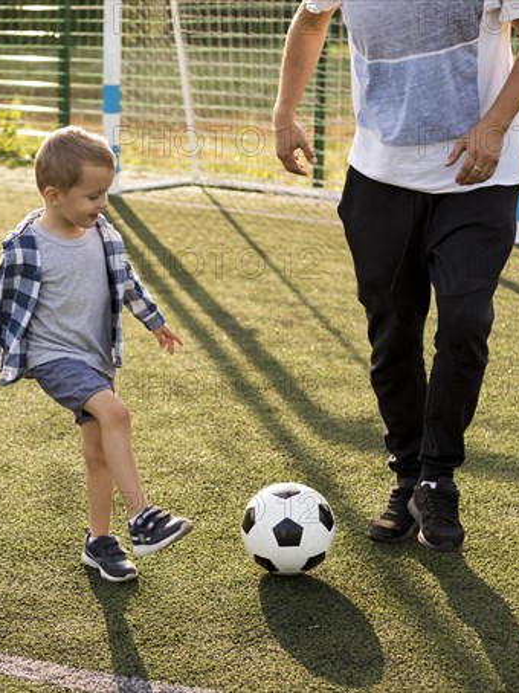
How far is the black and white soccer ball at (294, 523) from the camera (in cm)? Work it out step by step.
Edge pixels: (240, 528), (336, 528)
Physical span ≈ 26.4 cm
Span in pixels = 336 - 240 = 96 px
Focal length ≈ 1200 px
Depth = focal length × physical span / span in pixels = 1200 × 26.4 / 96 = 330.0 cm
